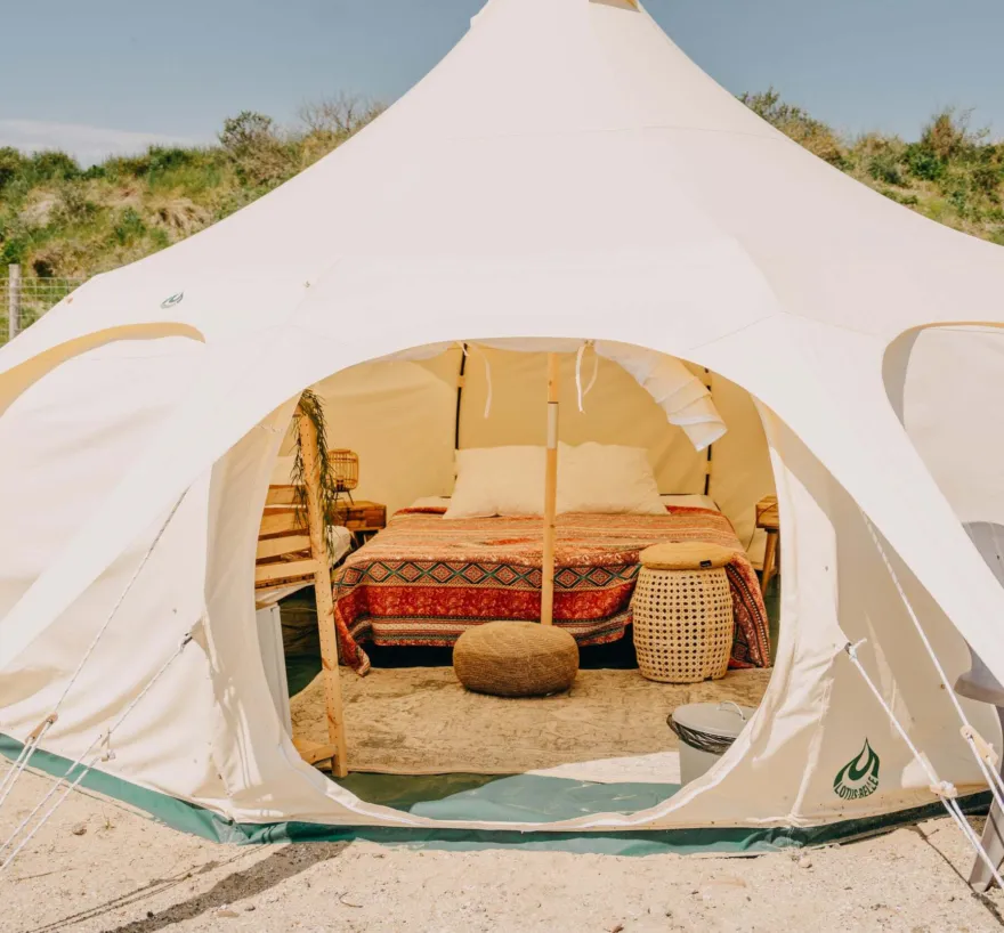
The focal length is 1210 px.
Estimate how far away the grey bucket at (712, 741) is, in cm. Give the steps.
Endpoints: (667, 716), (751, 716)
Real size ~ 24.9 cm
Size in the image = 751 - 667 = 84 px
Depth = focal length * real size / size in the image = 1210 * 24.9 / 84 = 358.7 cm
